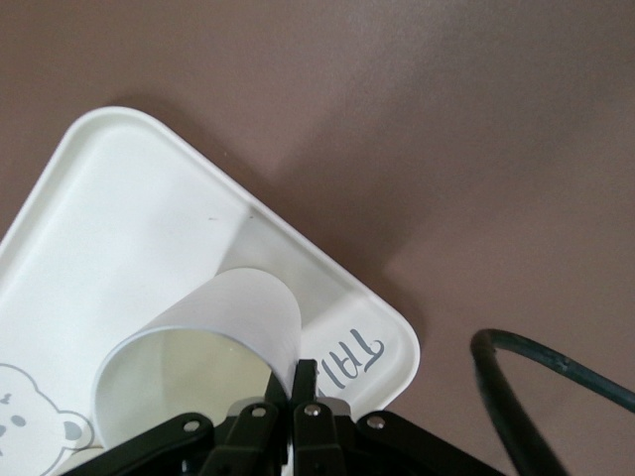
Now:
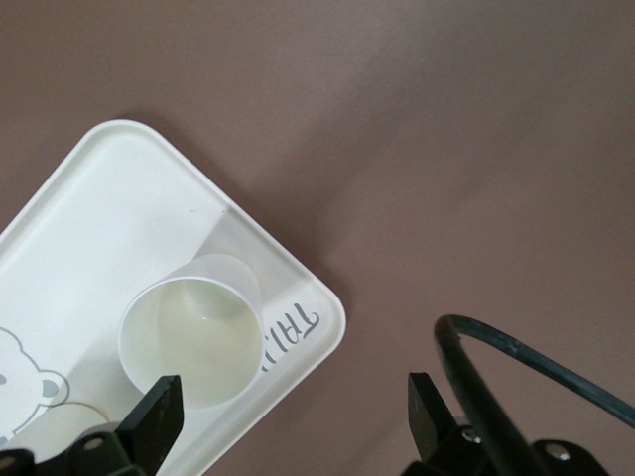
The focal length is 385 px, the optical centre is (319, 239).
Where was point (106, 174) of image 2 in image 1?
[103, 178]
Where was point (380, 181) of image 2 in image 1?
[459, 160]
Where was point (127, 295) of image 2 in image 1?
[144, 324]
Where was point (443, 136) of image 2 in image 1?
[550, 85]
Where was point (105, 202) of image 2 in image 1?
[106, 214]
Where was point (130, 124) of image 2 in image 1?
[122, 112]
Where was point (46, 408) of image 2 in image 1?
[71, 451]
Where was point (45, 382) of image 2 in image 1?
[66, 424]
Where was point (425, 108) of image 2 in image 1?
[522, 47]
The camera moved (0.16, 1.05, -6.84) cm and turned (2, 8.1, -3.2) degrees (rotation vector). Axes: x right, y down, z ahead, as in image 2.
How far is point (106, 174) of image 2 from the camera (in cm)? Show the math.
In image 1: (103, 178)
Lens distortion: small
Corrected for the turn = (103, 178) rotated by (-2, -8.1, 3.2) degrees = (30, 172)
Shift in x = 30 - 106 = -76 px
Pixels from centre = 30 - 319 = -289 px
Depth = (focal length * move right - pixels from centre * move ahead) / shift = (385 * 0.16 - (-289) * (-6.84)) / (-76) = (61.6 - 1976.76) / (-76) = -1915.16 / (-76) = 25.2 cm
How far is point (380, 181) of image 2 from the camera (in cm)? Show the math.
In image 1: (459, 160)
Lens distortion: small
Corrected for the turn = (459, 160) rotated by (-2, -8.1, 3.2) degrees = (403, 183)
Shift in x = 403 - 380 = 23 px
Pixels from centre = 403 - 319 = 84 px
Depth = (focal length * move right - pixels from centre * move ahead) / shift = (385 * 0.16 - 84 * (-6.84)) / 23 = (61.6 - (-574.56)) / 23 = 636.16 / 23 = 27.7 cm
